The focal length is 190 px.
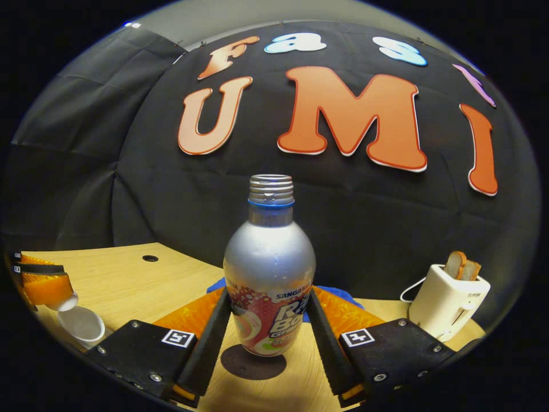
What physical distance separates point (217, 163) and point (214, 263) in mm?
356

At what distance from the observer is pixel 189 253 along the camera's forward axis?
581 mm

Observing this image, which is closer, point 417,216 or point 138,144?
point 417,216

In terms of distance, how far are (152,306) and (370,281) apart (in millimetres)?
521

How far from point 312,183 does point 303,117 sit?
19.3 centimetres

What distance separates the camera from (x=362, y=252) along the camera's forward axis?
402 mm

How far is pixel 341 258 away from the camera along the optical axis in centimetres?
42.2

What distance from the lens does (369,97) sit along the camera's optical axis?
0.343 meters

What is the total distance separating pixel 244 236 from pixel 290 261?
3.0 cm

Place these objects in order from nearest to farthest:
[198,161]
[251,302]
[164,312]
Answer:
[251,302] → [164,312] → [198,161]

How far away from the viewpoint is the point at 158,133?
0.624 metres

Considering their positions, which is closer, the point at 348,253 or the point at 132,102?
the point at 348,253

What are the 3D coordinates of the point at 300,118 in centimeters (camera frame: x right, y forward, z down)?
(6.8, 41.6, -25.1)

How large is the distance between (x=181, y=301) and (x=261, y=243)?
0.358 metres

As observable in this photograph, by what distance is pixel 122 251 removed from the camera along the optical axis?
0.461m

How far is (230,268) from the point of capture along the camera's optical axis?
10.0cm

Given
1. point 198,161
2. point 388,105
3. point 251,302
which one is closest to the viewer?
point 251,302

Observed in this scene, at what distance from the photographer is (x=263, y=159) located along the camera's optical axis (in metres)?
0.466

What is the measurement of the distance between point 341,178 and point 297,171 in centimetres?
10.7

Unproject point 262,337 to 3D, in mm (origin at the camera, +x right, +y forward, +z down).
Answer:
(-8, 107, 114)

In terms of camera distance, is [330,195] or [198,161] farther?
[198,161]

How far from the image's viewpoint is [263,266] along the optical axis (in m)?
0.091

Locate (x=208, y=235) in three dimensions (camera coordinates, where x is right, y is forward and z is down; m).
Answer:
(-0.206, 0.543, 0.104)
